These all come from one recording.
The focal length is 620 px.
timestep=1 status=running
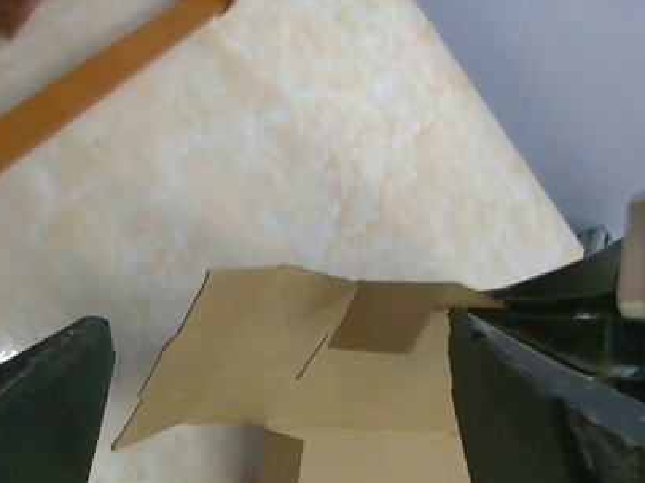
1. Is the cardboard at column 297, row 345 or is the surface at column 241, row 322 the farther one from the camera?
cardboard at column 297, row 345
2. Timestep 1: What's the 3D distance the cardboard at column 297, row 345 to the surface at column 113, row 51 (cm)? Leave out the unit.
19
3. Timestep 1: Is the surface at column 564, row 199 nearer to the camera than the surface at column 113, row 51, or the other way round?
surface at column 113, row 51
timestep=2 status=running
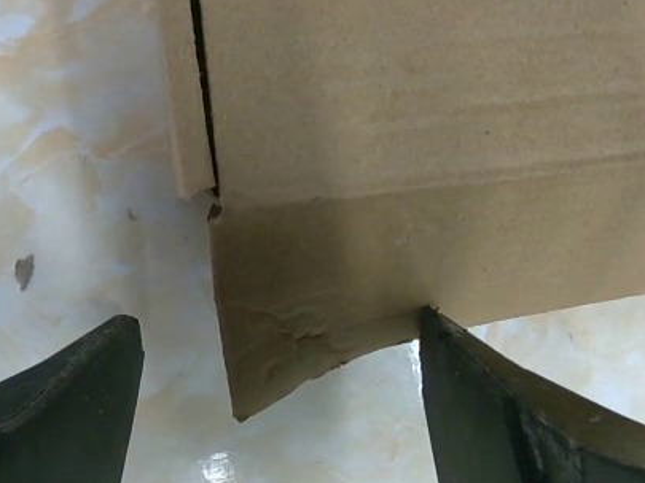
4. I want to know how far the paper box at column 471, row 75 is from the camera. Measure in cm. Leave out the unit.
13
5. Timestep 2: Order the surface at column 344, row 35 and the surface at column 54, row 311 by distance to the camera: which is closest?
surface at column 344, row 35
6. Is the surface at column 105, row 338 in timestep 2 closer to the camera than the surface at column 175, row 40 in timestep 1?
yes
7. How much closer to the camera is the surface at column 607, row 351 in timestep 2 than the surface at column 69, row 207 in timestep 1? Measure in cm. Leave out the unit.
12
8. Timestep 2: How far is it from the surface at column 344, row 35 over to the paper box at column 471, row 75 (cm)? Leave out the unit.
3
